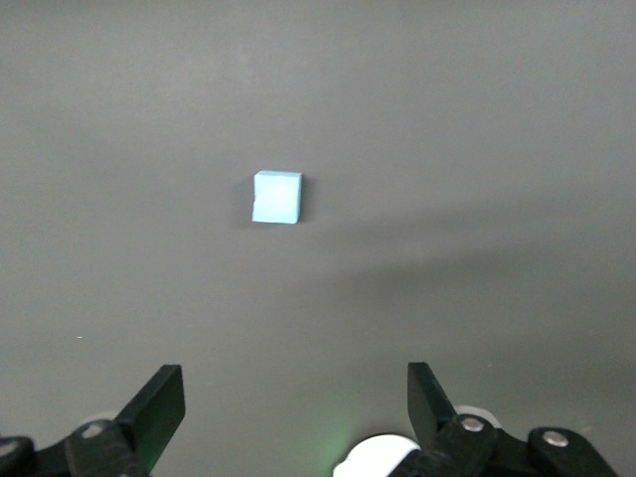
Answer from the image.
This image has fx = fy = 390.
In order to align with the blue block, should the arm translate left or right?
left
How much more forward travel do the fingers need to be level with the blue block, in inches?
14.1
